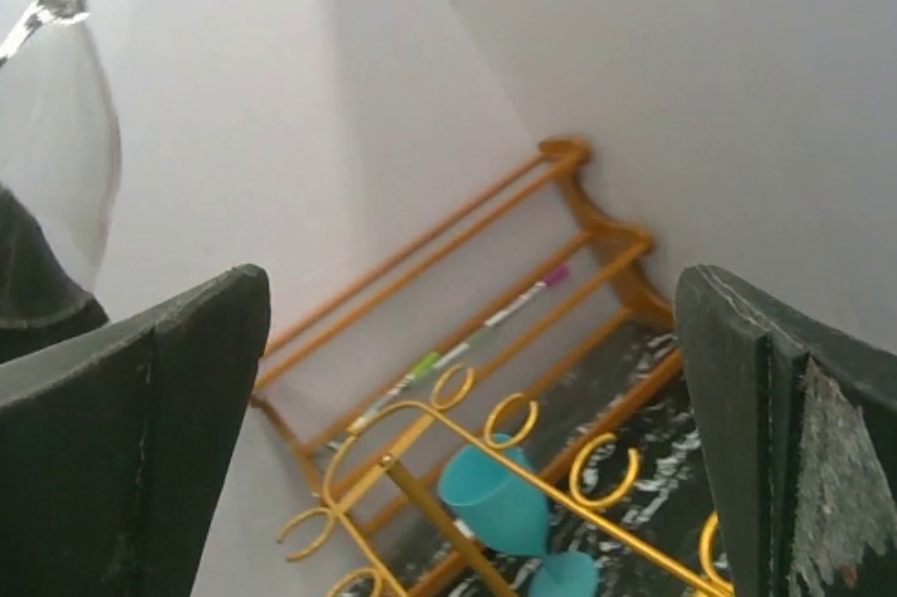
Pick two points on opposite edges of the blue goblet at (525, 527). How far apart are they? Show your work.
Physical size: about 5.9 cm
Edge pixels: (497, 550), (548, 509)
Size in pixels = sqrt((548 - 497)^2 + (550 - 509)^2) = 65 px
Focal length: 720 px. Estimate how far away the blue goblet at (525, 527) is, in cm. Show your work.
Distance = focal length * physical size / size in pixels = 720 * 5.9 / 65 = 65.4 cm
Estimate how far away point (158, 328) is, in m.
0.101
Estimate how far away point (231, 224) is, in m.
0.831
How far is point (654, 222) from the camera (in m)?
0.905
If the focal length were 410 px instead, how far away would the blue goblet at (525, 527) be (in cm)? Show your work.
Distance = focal length * physical size / size in pixels = 410 * 5.9 / 65 = 37.2 cm
